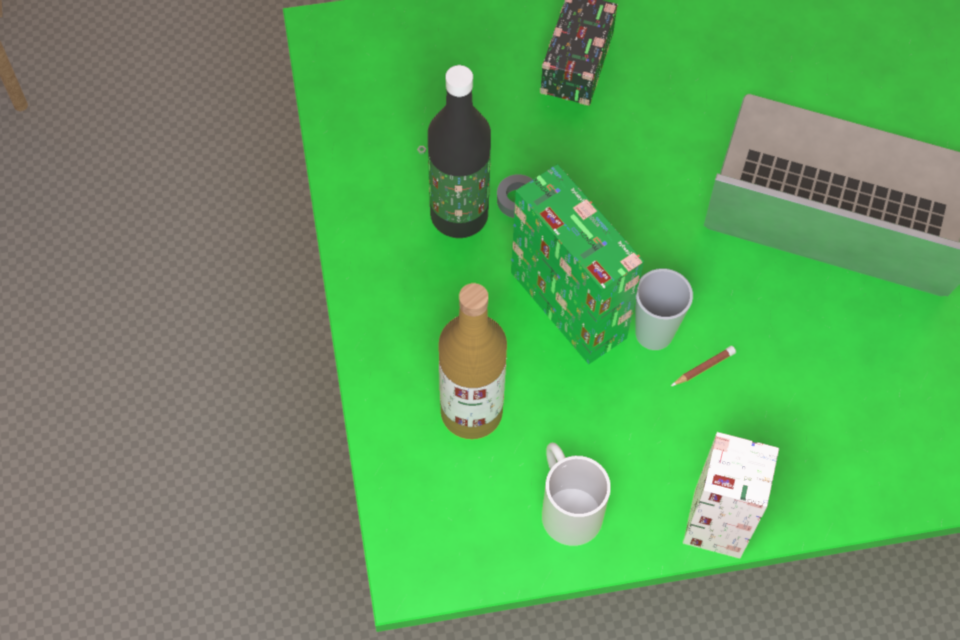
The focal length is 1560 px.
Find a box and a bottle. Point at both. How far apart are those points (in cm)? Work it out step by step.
Box: at (574, 263), depth: about 177.6 cm
Bottle: at (459, 160), depth: about 184.0 cm
Offset across the image: about 18.0 cm
Depth offset = 184.0 - 177.6 = 6.4 cm
Straight-line distance = sqrt(offset across the image^2 + depth offset^2) = sqrt(18.0^2 + 6.4^2) = 19.1 cm
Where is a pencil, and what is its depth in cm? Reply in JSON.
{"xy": [706, 365], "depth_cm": 191.9}
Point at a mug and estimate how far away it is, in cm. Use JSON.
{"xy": [575, 496], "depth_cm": 184.7}
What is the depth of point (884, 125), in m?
2.091
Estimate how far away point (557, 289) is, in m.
1.872
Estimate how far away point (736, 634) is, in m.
2.692
